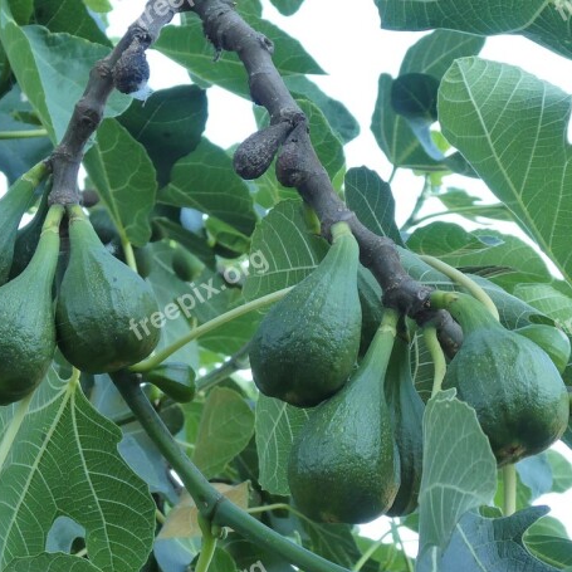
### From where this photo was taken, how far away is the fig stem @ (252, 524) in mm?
567

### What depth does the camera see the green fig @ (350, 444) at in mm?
530

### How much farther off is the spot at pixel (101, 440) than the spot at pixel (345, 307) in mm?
87

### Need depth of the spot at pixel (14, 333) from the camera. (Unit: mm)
550

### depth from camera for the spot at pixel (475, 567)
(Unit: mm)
506

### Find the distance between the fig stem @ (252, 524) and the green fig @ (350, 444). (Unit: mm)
57

